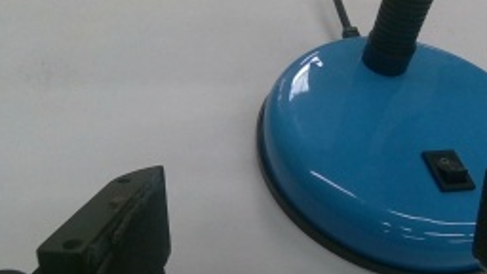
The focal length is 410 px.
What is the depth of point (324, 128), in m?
0.180
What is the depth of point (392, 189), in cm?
16.4
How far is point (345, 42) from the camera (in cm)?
22.2
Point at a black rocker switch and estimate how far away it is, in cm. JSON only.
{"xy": [448, 168], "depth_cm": 16.9}
